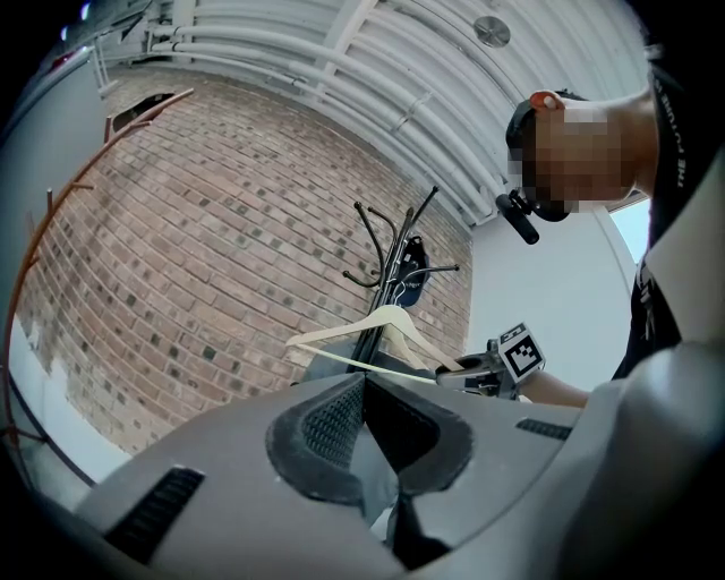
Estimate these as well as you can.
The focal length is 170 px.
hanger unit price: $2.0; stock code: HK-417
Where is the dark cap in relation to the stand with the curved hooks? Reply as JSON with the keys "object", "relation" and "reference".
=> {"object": "dark cap", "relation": "on", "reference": "coat stand"}
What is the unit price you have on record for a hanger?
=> The unit price is $2.0.
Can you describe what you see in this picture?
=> A fisheye view past a grey gripper shows a person with a blurred face leaning in at the right, a pale hanger in front of a black coat stand, and a brick wall under a white ceiling with pipes.
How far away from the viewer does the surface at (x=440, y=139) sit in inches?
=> 37.8
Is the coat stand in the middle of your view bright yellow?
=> No, it's black.
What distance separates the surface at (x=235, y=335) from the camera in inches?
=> 19.4
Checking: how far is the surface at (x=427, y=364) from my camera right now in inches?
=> 34.3
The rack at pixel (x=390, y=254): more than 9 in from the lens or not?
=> yes
